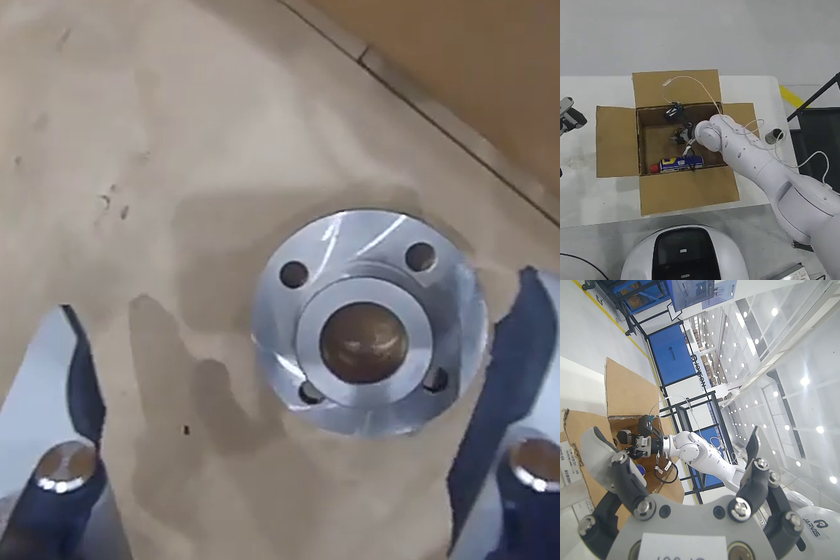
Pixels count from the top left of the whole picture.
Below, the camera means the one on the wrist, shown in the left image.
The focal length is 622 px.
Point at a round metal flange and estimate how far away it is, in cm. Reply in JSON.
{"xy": [368, 335], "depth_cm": 14.1}
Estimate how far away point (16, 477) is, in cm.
9.1
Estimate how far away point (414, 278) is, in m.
0.136
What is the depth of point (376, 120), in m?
0.137
